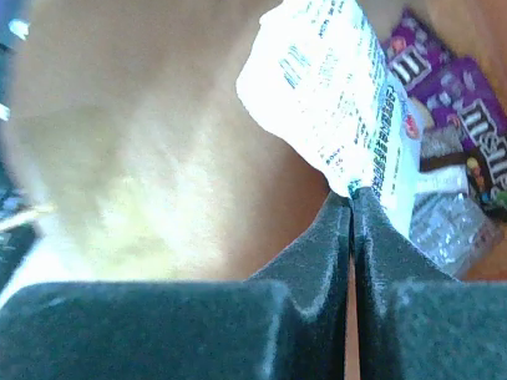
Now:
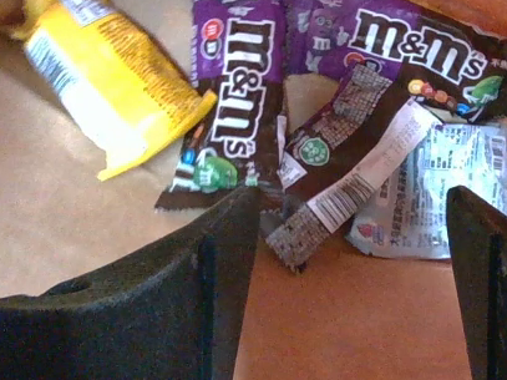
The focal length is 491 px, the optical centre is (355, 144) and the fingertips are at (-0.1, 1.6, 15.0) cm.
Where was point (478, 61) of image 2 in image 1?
out of view
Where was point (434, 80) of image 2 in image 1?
[484, 169]
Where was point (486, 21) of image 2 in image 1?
out of view
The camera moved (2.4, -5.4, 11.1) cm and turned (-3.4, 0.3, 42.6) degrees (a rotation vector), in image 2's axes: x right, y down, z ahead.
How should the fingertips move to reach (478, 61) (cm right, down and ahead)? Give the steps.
Match in image 1: out of view, so can't triangulate
Depth by eye ≈ 23.3 cm
Right of the camera = (x - centre x) · depth / focal length = (478 - 355) · 23.3 / 491 = 5.8 cm
Down from the camera = (y - centre y) · depth / focal length = (61 - 144) · 23.3 / 491 = -3.9 cm
Offset = (right, down, depth) - fingertips = (5.8, -3.9, 23.3) - (-0.1, 1.6, 15.0) = (5.9, -5.5, 8.3) cm
Would the fingertips close on that exact spot? no
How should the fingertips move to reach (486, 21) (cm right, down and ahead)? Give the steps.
Match in image 1: out of view, so can't triangulate
Depth by eye ≈ 23.3 cm
Right of the camera = (x - centre x) · depth / focal length = (486 - 355) · 23.3 / 491 = 6.2 cm
Down from the camera = (y - centre y) · depth / focal length = (21 - 144) · 23.3 / 491 = -5.8 cm
Offset = (right, down, depth) - fingertips = (6.2, -5.8, 23.3) - (-0.1, 1.6, 15.0) = (6.3, -7.4, 8.3) cm
Would the fingertips close on that exact spot? no
